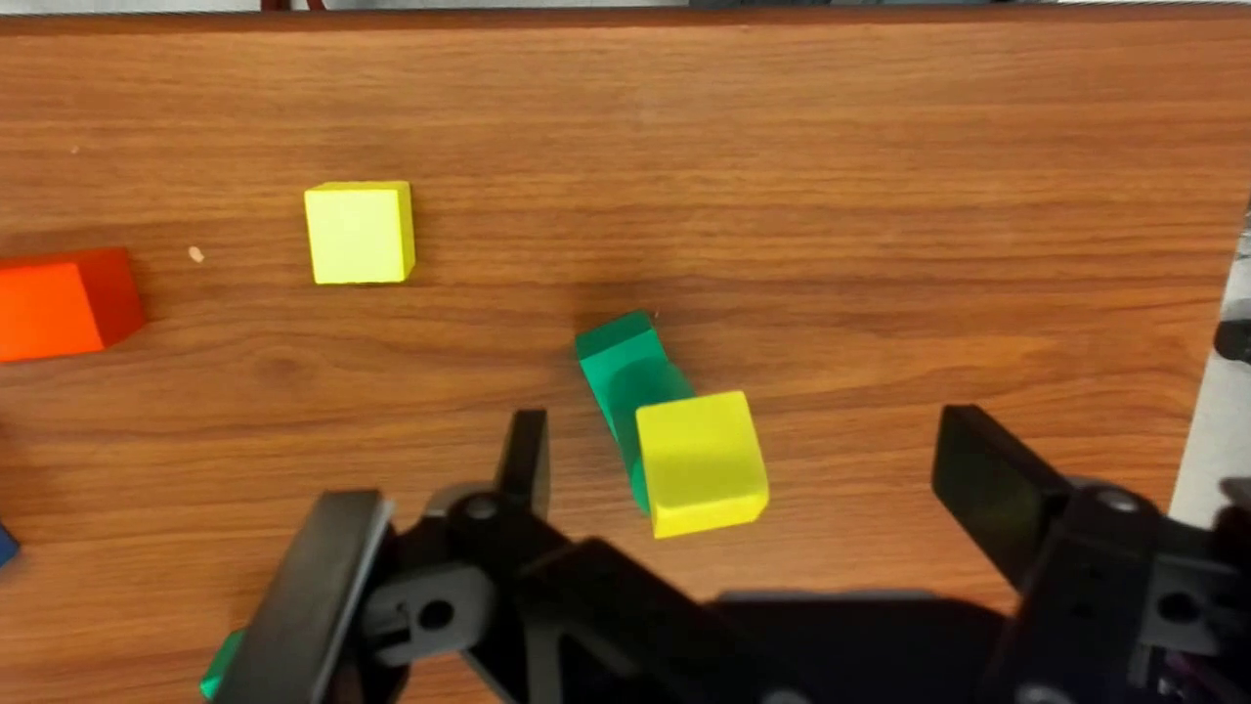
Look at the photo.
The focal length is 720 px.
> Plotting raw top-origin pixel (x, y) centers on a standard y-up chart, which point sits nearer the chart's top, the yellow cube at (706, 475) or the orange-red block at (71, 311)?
the yellow cube
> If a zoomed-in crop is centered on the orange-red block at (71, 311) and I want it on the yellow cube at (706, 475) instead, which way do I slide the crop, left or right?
right
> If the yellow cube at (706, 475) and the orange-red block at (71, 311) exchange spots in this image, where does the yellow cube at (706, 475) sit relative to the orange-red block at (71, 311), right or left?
left
